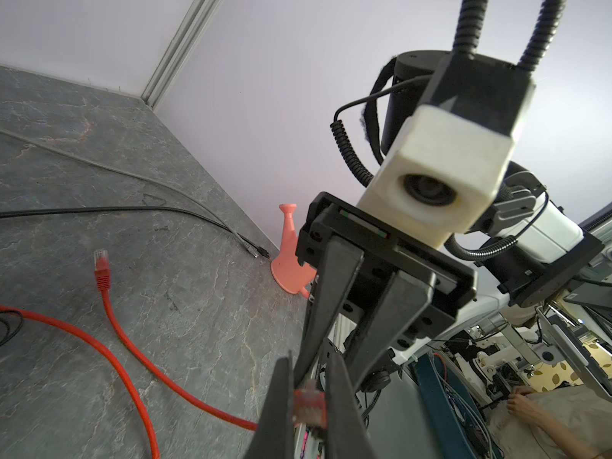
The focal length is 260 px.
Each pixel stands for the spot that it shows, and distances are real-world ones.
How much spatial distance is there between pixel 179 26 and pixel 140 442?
0.806 m

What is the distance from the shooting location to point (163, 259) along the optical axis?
1.314ft

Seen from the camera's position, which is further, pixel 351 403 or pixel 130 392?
pixel 130 392

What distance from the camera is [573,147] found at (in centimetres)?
59.1

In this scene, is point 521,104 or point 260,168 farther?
point 260,168

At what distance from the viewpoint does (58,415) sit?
0.721 ft

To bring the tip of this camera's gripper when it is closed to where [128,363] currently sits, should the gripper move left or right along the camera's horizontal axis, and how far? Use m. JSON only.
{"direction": "left", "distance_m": 0.192}

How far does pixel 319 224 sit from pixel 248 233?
513mm

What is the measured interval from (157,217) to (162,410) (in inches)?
11.25

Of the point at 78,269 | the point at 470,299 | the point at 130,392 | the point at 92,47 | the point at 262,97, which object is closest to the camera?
the point at 470,299

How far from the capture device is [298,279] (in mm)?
581

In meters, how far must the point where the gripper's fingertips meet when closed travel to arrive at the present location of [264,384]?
0.347

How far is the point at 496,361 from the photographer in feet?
3.884

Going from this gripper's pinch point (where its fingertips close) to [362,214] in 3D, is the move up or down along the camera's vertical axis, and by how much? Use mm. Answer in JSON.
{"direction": "up", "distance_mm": 58}

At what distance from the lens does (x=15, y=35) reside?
41.7 cm

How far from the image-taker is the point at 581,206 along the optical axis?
24.29 inches

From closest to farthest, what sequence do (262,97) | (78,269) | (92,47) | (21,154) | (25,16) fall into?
(78,269) → (21,154) → (25,16) → (92,47) → (262,97)

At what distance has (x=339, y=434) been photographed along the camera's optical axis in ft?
0.201

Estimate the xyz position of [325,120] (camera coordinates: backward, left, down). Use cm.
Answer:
(-67.6, -5.1, -26.8)

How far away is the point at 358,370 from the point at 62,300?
32.1 cm

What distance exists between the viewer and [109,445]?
0.232m

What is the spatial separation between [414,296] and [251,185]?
2.215 feet

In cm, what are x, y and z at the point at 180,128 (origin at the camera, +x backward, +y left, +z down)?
(-74.6, 36.8, -27.6)

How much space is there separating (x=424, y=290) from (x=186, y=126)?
795mm

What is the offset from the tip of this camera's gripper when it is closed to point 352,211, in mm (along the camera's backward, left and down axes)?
(-61, -29, -60)

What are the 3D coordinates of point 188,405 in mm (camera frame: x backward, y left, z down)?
(-299, 136, 189)

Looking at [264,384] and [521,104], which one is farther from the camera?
[264,384]
